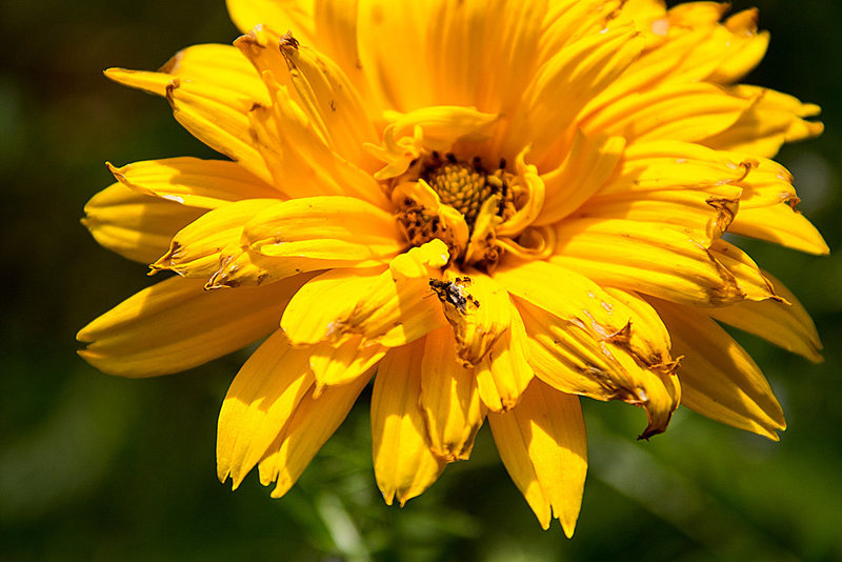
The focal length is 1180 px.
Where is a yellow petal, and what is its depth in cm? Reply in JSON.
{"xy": [181, 325], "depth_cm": 11.3}
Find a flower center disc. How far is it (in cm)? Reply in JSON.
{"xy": [461, 187], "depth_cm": 12.3}
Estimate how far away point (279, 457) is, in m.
0.107
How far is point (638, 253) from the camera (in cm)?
11.0
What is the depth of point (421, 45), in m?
0.117
